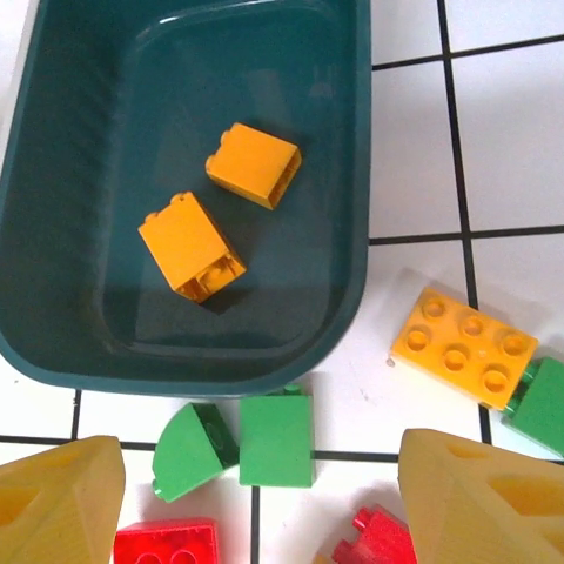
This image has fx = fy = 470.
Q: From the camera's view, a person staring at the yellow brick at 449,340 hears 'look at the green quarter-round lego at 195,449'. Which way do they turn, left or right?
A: Left
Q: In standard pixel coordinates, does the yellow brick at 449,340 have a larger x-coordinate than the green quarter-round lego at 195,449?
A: Yes
